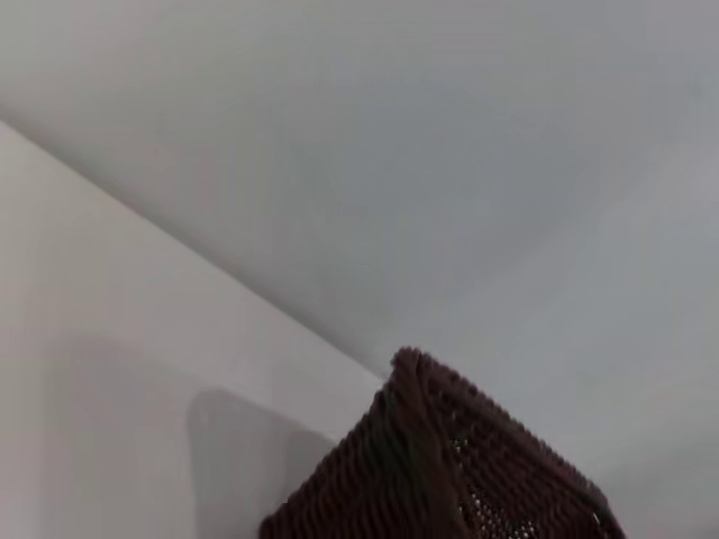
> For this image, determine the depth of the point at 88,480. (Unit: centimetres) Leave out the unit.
24.6
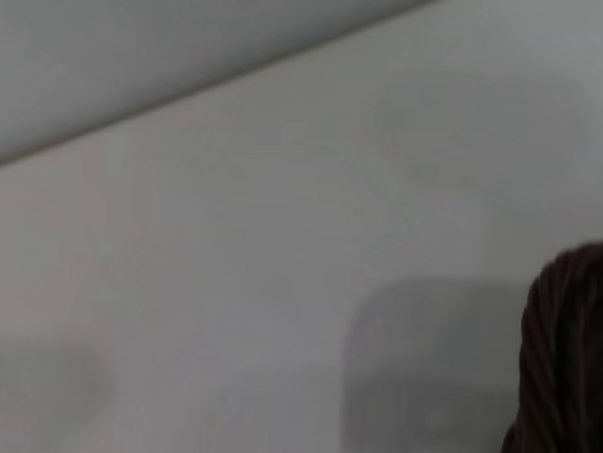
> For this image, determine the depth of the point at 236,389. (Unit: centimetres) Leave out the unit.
32.5
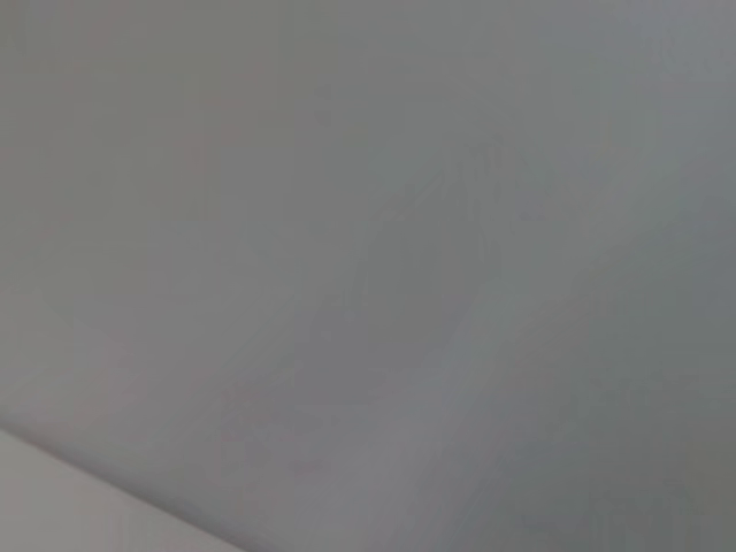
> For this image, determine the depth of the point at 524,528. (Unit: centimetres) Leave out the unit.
44.2
